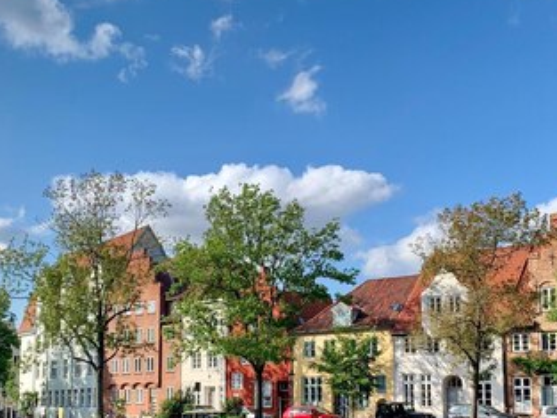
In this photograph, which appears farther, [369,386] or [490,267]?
[369,386]

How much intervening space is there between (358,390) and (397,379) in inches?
142

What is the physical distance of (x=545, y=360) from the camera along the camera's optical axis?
67196 mm

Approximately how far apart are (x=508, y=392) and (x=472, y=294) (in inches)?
571

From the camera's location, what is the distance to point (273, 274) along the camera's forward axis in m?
73.7

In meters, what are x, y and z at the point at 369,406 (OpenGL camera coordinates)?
(7.13, -15.52, -76.81)

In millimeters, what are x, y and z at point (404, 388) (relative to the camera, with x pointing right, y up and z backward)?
(9770, -13910, -75580)

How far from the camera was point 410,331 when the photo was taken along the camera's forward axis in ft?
240

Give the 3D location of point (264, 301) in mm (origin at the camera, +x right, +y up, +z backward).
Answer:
(-1036, -6812, -72327)

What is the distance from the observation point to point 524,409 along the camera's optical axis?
68.8 m

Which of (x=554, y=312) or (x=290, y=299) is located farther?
(x=290, y=299)

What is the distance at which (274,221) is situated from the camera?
240ft

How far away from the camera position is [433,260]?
197 ft

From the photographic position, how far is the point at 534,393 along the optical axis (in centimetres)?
6831

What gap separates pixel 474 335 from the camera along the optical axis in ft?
193

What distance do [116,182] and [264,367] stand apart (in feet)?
61.0

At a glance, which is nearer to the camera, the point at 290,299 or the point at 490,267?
the point at 490,267

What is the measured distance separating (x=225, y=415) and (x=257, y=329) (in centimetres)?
809

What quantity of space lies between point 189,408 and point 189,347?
6364 millimetres

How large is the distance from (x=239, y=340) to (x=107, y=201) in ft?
53.9

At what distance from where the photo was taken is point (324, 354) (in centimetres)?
7489
